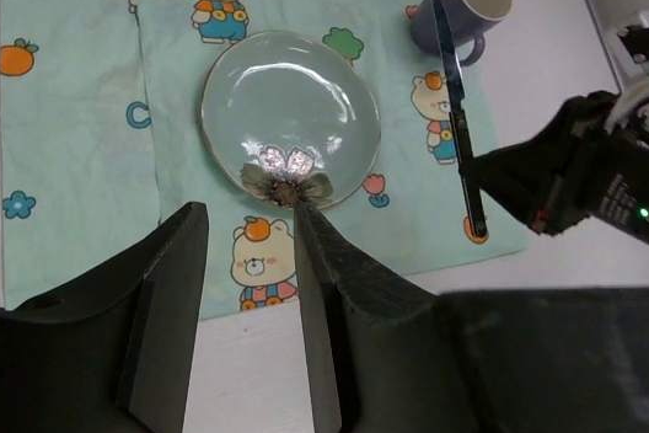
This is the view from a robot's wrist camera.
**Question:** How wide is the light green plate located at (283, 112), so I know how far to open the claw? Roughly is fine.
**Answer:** 8 inches

